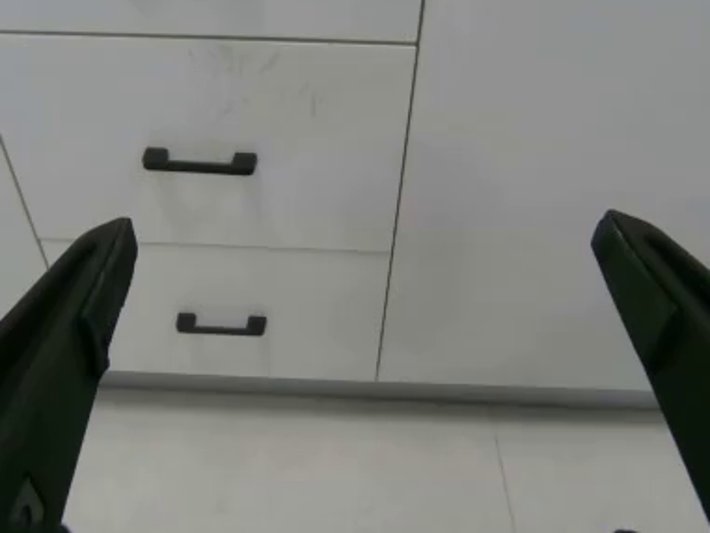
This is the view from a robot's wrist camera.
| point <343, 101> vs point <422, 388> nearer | point <343, 101> |
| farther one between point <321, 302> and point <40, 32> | point <321, 302> |
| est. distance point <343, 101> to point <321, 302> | 23.9 cm |
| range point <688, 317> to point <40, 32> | 53.6 cm |
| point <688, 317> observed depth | 10.2 cm |
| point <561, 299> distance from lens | 67.3 cm |
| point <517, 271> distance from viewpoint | 64.7 cm |
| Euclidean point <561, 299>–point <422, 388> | 25.0 cm |
